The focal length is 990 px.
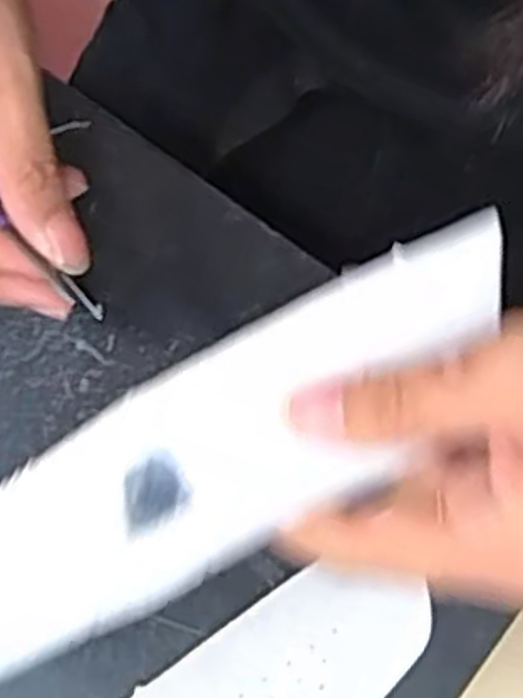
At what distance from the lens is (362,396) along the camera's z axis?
0.766 ft

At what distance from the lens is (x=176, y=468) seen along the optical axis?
24.6 centimetres

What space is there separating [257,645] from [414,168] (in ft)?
0.648

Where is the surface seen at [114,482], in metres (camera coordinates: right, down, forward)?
(-0.037, 0.034, 0.251)

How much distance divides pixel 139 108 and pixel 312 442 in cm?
27.5

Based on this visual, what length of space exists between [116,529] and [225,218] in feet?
0.488

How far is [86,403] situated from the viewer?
33.9 cm

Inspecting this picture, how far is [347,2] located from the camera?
364 millimetres

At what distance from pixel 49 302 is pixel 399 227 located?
0.159 metres

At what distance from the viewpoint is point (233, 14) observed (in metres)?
0.409

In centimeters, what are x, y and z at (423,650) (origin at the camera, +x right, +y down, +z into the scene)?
(5.2, 9.6, 31.3)

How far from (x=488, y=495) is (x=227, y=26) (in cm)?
26.2

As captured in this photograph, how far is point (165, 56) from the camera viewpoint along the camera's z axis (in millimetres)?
455

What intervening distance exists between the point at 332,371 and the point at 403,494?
0.119 feet

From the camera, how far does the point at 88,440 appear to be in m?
0.264

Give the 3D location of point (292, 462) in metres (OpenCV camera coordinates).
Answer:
(0.007, 0.027, 0.236)

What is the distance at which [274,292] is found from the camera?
347 millimetres

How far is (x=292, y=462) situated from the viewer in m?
0.236
